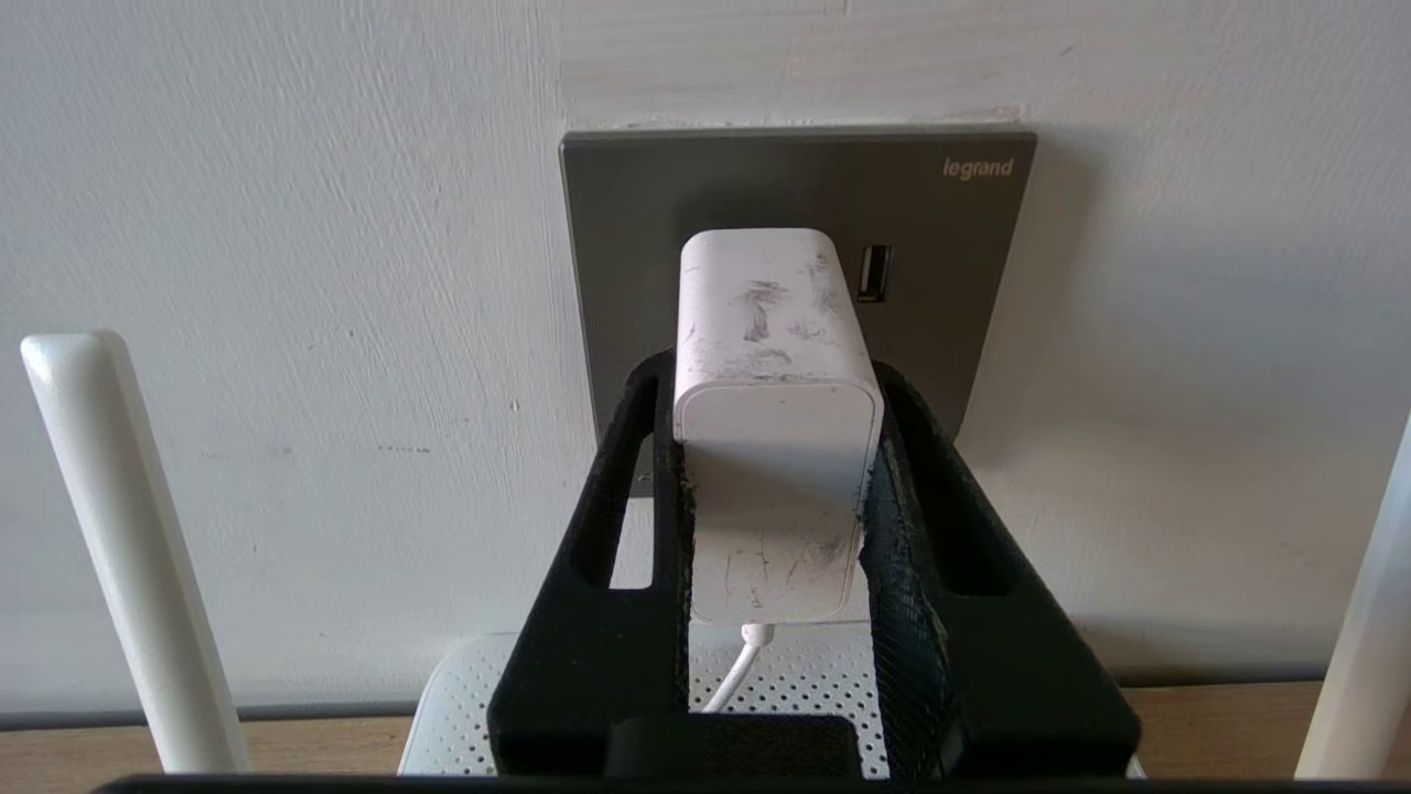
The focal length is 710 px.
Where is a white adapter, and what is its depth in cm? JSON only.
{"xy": [776, 409], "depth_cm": 10.5}
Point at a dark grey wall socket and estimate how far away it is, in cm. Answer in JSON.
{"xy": [913, 194], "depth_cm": 14.3}
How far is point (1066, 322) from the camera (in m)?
0.175
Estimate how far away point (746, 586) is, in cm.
12.6
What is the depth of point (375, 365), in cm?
17.6
